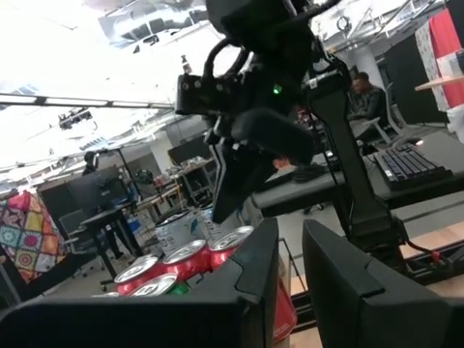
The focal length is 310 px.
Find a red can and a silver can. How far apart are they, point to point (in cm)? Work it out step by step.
Red can: pixel (187, 262), depth ≈ 34.6 cm
Silver can: pixel (180, 230), depth ≈ 40.3 cm
Offset in the image plane ≈ 3.4 cm
Depth offset = 40.3 - 34.6 = 5.7 cm
Straight-line distance = √(offset in the image plane² + depth offset²) = √(3.4² + 5.7²) = 6.6 cm
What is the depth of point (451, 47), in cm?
351.0
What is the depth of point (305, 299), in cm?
62.9
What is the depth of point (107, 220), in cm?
364.1
